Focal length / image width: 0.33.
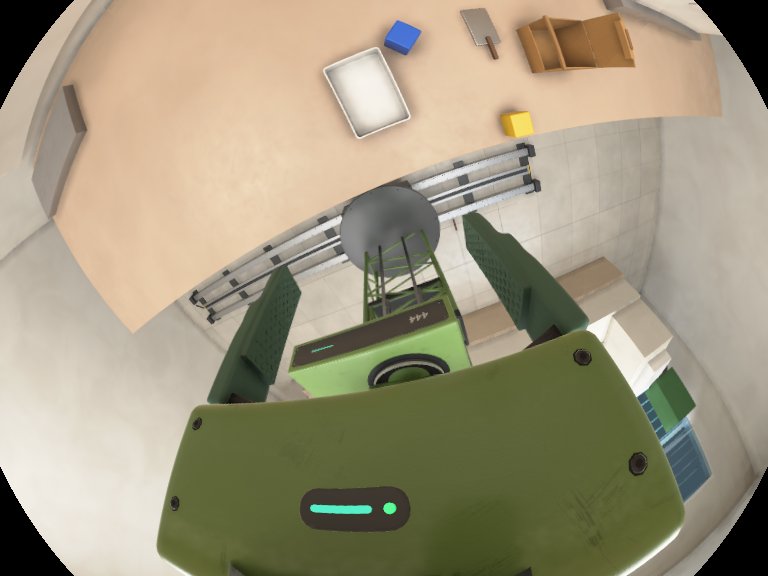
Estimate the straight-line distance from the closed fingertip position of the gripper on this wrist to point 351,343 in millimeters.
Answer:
357

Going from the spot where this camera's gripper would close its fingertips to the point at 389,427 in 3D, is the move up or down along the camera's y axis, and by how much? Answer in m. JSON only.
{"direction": "down", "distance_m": 0.044}

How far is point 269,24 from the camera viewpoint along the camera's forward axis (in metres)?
0.27

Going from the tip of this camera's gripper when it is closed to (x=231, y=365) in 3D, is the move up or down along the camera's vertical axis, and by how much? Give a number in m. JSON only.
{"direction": "down", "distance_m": 0.049}

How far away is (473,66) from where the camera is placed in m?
0.35

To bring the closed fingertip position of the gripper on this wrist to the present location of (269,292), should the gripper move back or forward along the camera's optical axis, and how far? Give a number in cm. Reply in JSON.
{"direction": "back", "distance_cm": 2.1}

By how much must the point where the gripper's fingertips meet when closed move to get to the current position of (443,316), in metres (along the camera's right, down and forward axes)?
(0.108, 0.068, 0.288)

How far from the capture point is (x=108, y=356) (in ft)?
3.04

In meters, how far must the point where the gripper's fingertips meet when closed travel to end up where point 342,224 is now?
1.07

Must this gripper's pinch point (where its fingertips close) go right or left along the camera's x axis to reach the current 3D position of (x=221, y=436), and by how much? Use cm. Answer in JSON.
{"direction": "left", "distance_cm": 3.5}

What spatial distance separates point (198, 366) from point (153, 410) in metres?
0.61

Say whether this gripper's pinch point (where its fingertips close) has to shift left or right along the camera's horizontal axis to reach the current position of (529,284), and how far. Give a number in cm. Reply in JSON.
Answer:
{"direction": "right", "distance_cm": 5.4}

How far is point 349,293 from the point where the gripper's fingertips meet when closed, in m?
1.60

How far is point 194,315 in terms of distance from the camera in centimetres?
178.1

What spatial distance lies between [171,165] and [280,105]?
31.7 cm

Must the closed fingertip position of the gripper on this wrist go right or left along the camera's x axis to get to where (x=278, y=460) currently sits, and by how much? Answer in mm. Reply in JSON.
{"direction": "left", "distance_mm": 16}

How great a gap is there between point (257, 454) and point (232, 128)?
1.948ft

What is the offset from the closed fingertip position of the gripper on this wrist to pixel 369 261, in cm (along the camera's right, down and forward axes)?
(-6.2, -10.4, 102.9)

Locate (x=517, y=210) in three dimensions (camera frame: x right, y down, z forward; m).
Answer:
(0.845, -0.491, 1.413)

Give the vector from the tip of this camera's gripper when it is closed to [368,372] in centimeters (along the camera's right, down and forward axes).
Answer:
(-2.6, 18.5, 33.9)
